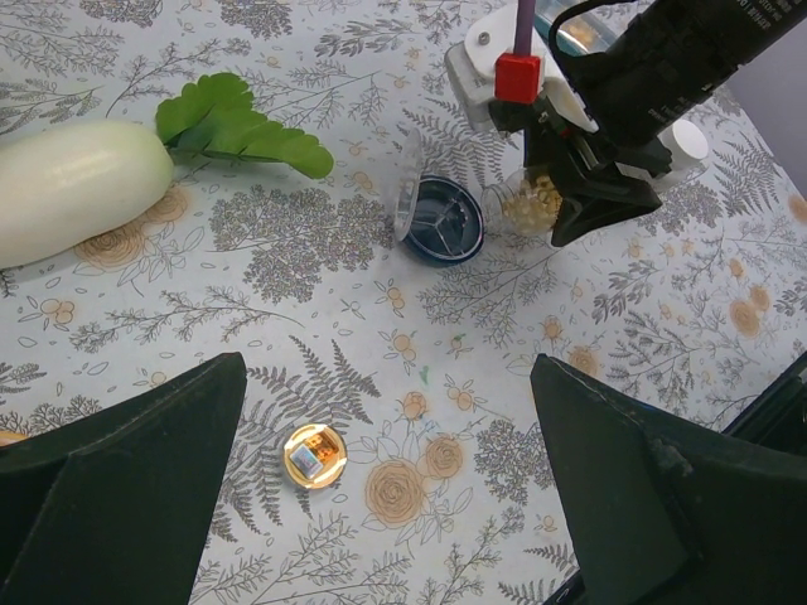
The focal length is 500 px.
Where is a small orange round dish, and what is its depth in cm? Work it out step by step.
Location: (315, 453)
Edges: (315, 424), (315, 488)
Size in pixels = 488 - 424 = 64 px
Actual size: about 3.6 cm
Distance = focal length * actual size / size in pixels = 500 * 3.6 / 64 = 28.1 cm
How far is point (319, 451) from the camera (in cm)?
29.0
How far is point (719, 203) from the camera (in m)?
0.537
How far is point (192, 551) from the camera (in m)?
0.113
